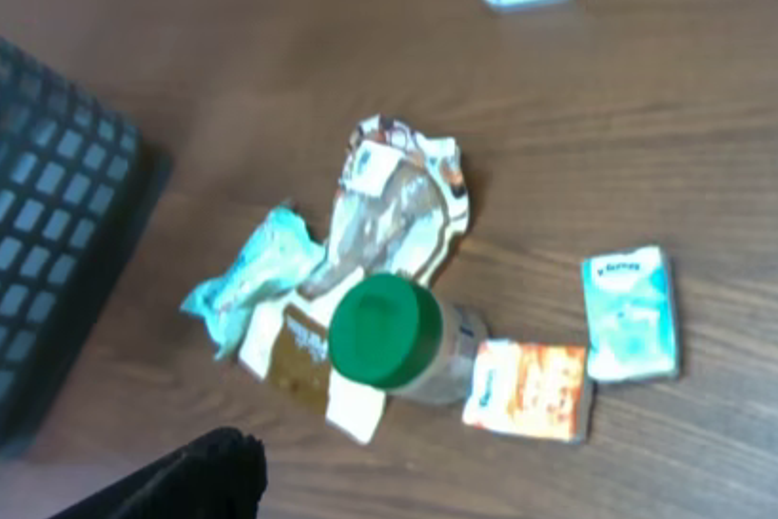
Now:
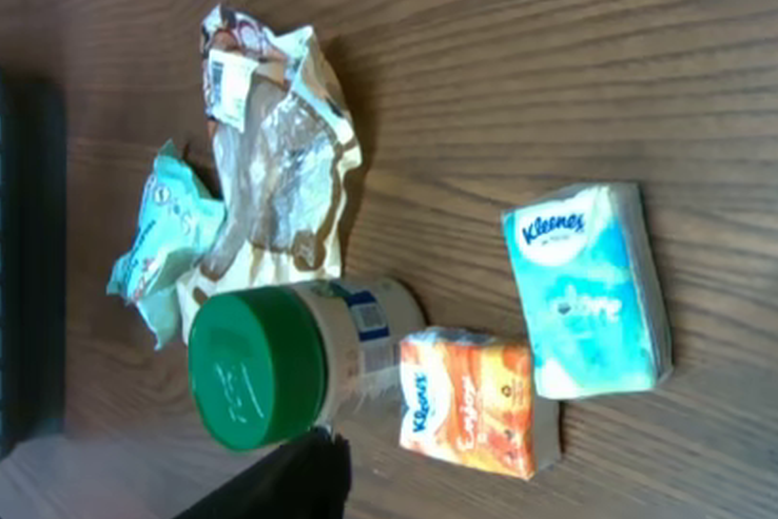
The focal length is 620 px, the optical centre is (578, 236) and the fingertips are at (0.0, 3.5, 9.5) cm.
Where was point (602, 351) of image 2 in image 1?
[643, 342]
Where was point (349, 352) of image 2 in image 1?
[453, 336]
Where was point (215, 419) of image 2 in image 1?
[349, 358]
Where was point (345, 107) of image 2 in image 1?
[465, 192]
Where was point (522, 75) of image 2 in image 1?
[597, 190]
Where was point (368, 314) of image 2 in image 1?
[464, 317]
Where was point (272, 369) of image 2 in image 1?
[416, 324]
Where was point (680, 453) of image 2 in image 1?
[678, 432]
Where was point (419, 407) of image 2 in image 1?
[485, 392]
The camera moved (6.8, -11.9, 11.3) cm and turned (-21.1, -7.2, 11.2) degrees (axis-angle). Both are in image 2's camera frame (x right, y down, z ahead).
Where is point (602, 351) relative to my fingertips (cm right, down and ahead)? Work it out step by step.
In image 1: (643, 342)
Lens distortion: small
With the camera's turn undone = (643, 342) rotated by (21.1, 7.2, -11.2) degrees = (722, 89)
Parallax in y = 89 − 351 = -262 px
Pixels from centre = 89 − 236 = -147 px
Depth = (focal length × move down − pixels from centre × move ahead) ÷ parallax = (620 × (-11.9) − (-147) × 11.3) ÷ (-262) = (-7378 − (-1661.1)) ÷ (-262) = -5716.9 ÷ (-262) = 21.8 cm
Right of the camera = (x − centre x) × depth ÷ focal length = (602 − 578) × 21.8 ÷ 620 = 0.8 cm
Down from the camera = (y − centre y) × depth ÷ focal length = (351 − 236) × 21.8 ÷ 620 = 4.0 cm
Offset = (right, down, depth) − fingertips = (0.8, 4.0, 21.8) − (0.0, 3.5, 9.5) = (0.8, 0.5, 12.3) cm
Would closing now pinch that exact spot? no
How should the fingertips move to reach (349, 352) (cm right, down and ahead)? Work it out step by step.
In image 1: (453, 336)
Lens distortion: small
With the camera's turn undone = (453, 336) rotated by (21.1, 7.2, -11.2) degrees = (532, 121)
Parallax in y = 121 − 352 = -231 px
Pixels from centre = 121 − 236 = -115 px
Depth = (focal length × move down − pixels from centre × move ahead) ÷ parallax = (620 × (-11.9) − (-115) × 11.3) ÷ (-231) = (-7378 − (-1299.5)) ÷ (-231) = -6078.5 ÷ (-231) = 26.3 cm
Right of the camera = (x − centre x) × depth ÷ focal length = (349 − 578) × 26.3 ÷ 620 = -9.7 cm
Down from the camera = (y − centre y) × depth ÷ focal length = (352 − 236) × 26.3 ÷ 620 = 4.9 cm
Offset = (right, down, depth) − fingertips = (-9.7, 4.9, 26.3) − (0.0, 3.5, 9.5) = (-9.7, 1.4, 16.8) cm
Would closing now pinch that exact spot? no
